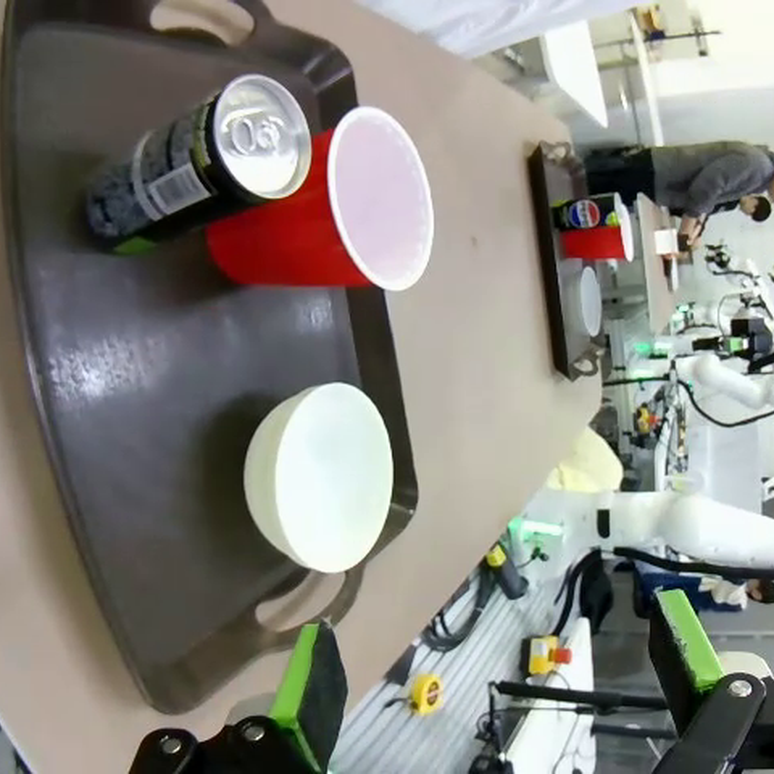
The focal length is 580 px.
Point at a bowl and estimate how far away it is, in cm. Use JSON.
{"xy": [320, 463], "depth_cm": 35.5}
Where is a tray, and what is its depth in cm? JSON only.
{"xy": [158, 362], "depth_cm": 29.8}
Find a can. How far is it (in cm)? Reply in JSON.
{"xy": [234, 153], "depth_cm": 20.7}
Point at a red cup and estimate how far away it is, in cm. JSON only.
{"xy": [366, 202], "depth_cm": 31.8}
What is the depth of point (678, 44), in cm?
369.7
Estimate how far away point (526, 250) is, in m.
0.835
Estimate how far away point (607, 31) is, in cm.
371.8
